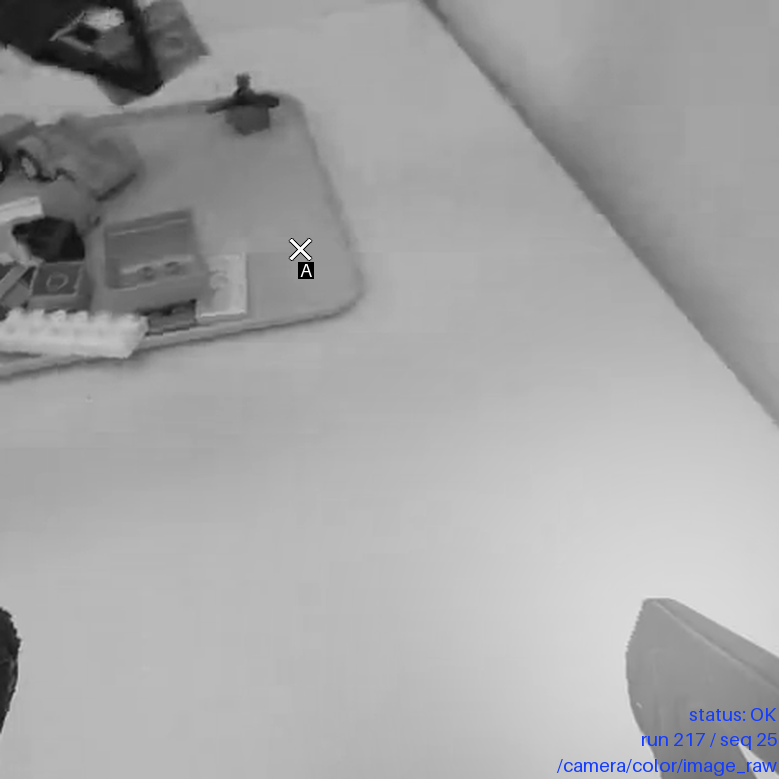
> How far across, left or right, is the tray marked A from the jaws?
1.9 centimeters left
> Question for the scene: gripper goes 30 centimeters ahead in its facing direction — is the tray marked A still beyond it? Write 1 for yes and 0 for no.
1
